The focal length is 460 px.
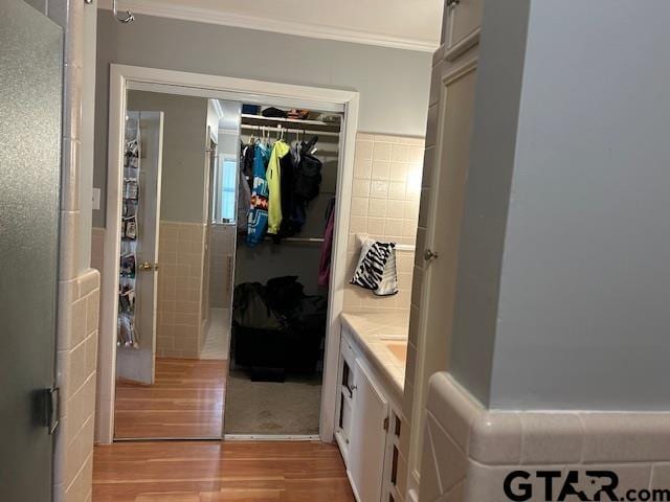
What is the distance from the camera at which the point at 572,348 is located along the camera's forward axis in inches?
20.7

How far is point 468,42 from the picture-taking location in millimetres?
890

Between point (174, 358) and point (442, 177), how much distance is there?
3206mm

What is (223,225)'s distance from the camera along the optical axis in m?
4.16

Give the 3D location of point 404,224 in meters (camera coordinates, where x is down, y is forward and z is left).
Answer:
(-0.15, 2.64, -0.40)

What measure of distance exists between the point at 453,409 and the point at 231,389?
9.79 ft

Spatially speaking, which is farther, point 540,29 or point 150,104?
point 150,104

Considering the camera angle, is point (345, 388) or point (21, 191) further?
point (345, 388)

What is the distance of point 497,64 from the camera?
53 cm

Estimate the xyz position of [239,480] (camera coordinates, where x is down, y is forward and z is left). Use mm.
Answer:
(1152, 2285, 480)

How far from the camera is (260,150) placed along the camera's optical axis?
3.19 m

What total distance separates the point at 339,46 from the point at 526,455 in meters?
2.35

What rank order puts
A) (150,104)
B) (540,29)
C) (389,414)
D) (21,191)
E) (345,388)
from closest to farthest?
1. (540,29)
2. (21,191)
3. (389,414)
4. (345,388)
5. (150,104)

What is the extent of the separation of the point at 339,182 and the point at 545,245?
2093mm

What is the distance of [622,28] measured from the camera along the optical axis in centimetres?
48

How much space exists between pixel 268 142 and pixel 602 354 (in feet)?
10.2

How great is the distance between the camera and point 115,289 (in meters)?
2.38

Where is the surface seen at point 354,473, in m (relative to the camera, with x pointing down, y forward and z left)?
(1.06, 2.17, -0.09)

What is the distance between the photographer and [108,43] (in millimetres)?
2262

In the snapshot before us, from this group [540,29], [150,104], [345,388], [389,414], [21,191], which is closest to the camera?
[540,29]

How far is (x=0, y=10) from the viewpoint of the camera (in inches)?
25.9

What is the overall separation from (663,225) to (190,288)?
3.50 m

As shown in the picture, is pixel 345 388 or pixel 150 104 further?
pixel 150 104
